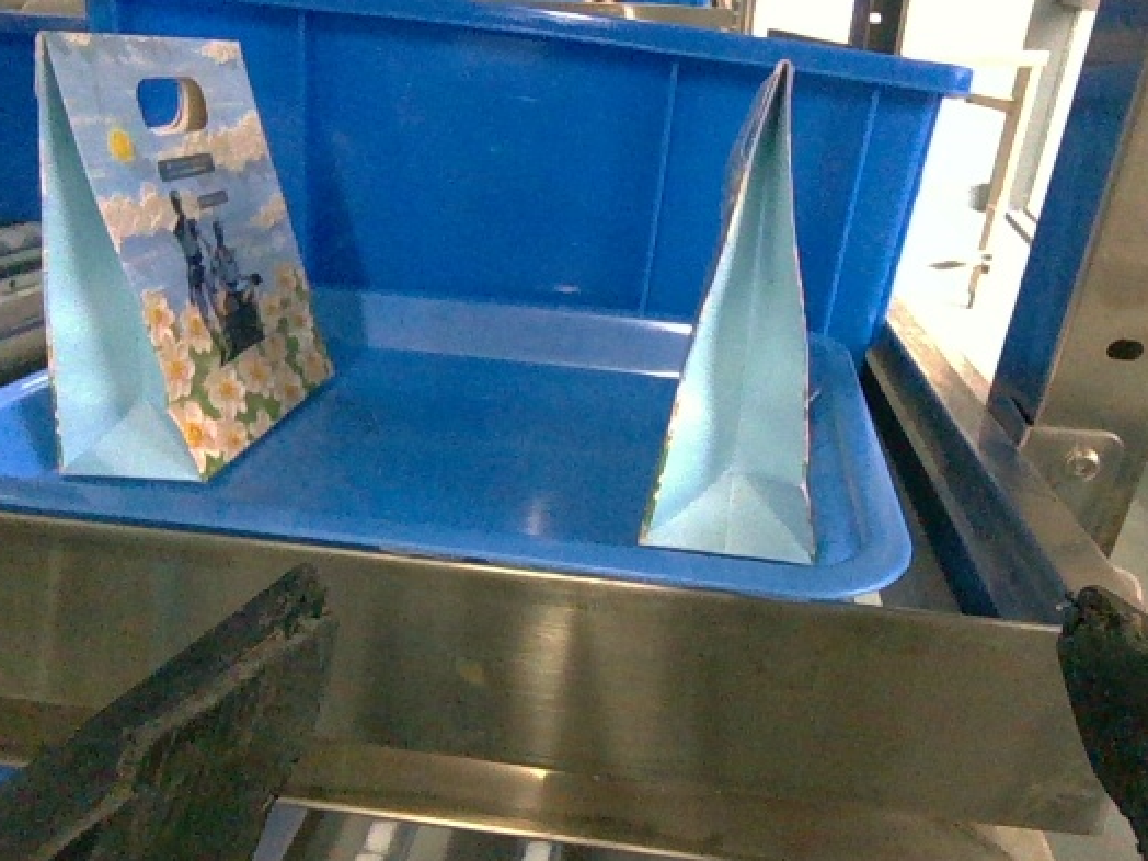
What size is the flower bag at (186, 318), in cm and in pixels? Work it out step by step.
Actual size: about 17.0 cm
Edges: (174, 39), (194, 481)
Size in the image = sqrt((194 - 174)^2 + (481 - 39)^2) = 442 px
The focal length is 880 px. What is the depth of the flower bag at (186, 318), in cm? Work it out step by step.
Distance = focal length * actual size / size in the image = 880 * 17.0 / 442 = 33.8 cm
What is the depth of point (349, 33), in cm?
44.1
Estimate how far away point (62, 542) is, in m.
0.245
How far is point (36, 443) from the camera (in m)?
0.320
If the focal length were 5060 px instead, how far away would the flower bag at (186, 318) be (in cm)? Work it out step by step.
Distance = focal length * actual size / size in the image = 5060 * 17.0 / 442 = 194.6 cm
